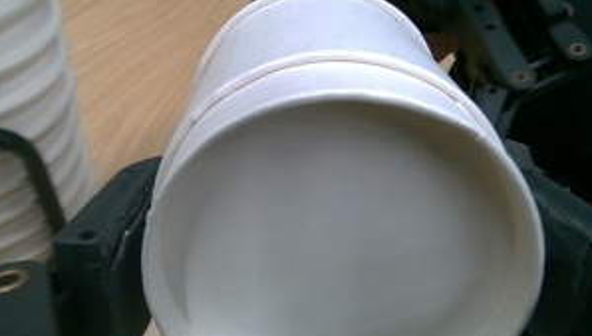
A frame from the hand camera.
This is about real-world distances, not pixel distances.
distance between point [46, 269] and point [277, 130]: 1.7 inches
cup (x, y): [342, 219]
